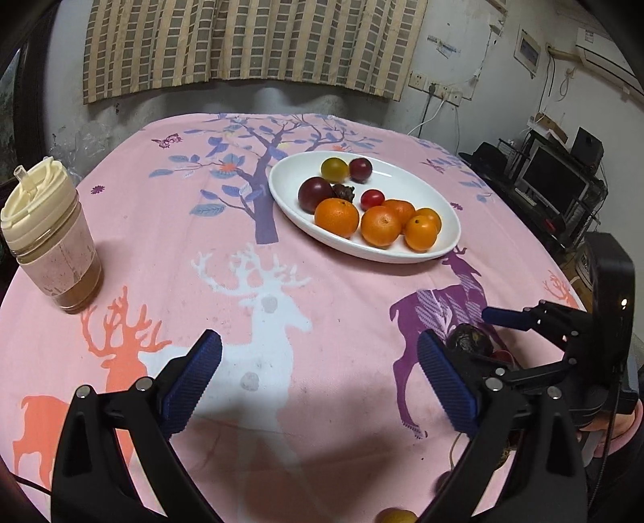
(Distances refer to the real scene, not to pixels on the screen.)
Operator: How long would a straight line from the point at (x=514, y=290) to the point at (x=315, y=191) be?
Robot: 11.8 inches
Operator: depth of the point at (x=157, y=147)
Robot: 14.3 inches
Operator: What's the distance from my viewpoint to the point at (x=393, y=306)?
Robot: 8.5 inches
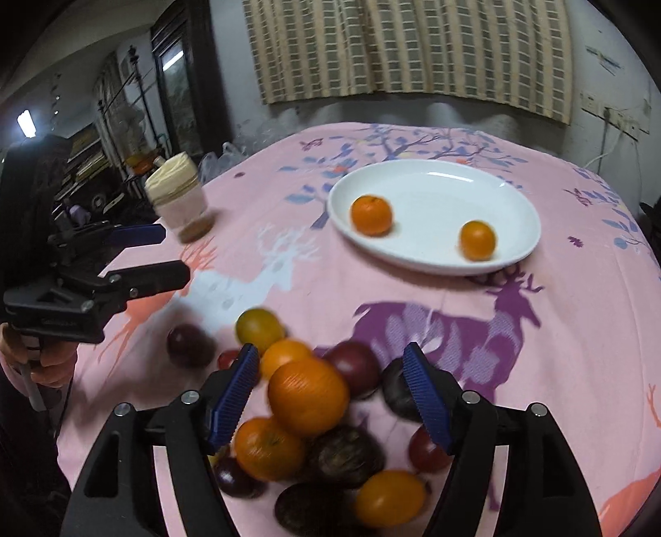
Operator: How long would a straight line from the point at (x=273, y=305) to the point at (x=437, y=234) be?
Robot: 7.4 inches
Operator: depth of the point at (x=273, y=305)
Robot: 9.1 inches
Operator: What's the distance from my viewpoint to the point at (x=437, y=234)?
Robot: 10.2 inches
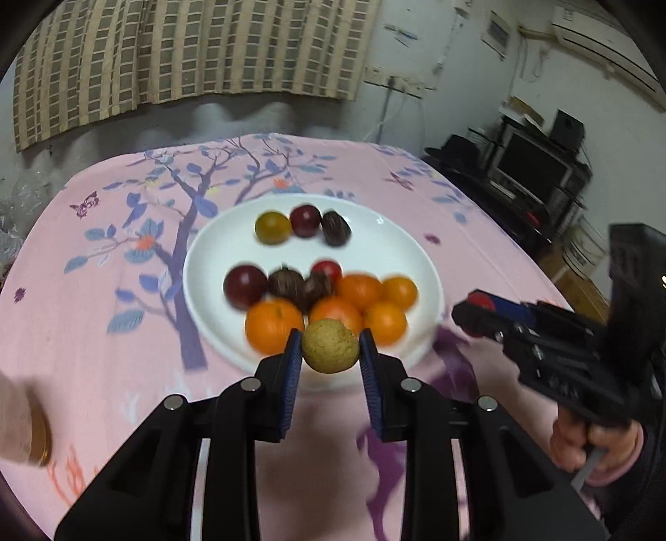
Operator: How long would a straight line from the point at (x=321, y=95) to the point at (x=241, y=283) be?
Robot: 33.8 inches
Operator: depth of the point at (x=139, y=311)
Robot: 7.6 inches
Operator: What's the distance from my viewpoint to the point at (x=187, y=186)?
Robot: 13.4 inches
